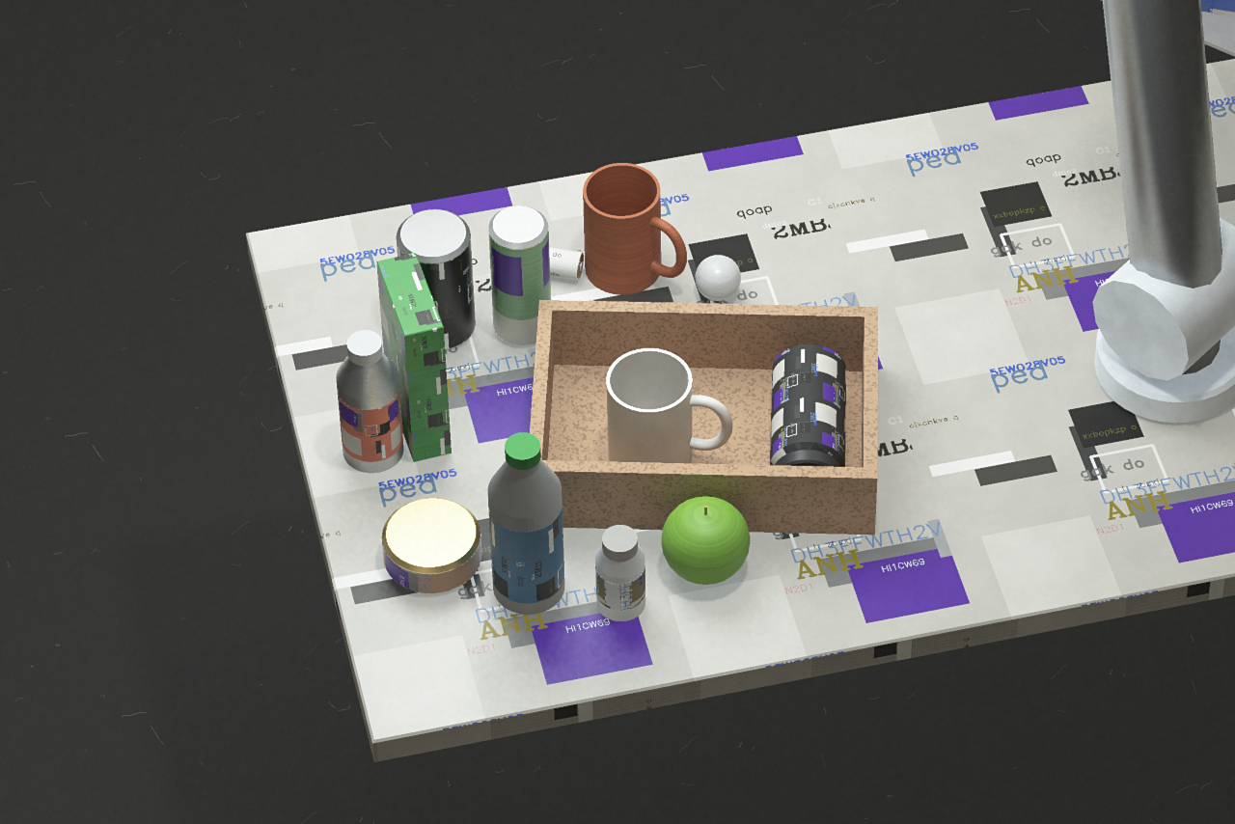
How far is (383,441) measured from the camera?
3893 mm

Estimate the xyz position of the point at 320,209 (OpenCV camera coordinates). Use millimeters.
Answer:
(-333, -227, 4998)

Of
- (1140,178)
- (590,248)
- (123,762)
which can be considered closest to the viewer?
(1140,178)

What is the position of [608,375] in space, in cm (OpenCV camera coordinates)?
(-0.8, -3.1, 385.9)

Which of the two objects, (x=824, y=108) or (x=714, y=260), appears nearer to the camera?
(x=714, y=260)

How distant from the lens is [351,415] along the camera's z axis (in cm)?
386.9

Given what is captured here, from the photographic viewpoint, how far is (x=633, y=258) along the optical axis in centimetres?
402.4

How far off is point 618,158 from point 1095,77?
0.561 meters

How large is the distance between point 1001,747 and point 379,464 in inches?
34.43

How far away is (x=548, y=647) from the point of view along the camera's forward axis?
12.426 ft

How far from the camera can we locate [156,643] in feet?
15.054

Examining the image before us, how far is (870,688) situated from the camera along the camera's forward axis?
4.536 m

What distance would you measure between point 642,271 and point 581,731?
64.8 cm

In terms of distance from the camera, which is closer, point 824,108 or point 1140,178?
point 1140,178

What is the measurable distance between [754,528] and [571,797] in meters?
0.671

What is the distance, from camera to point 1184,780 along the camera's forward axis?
4.454 m

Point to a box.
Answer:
[416,355]

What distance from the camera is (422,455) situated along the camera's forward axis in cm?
392.4

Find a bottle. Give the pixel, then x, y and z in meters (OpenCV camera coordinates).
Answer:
(526, 529), at (-0.076, 0.098, 3.727)
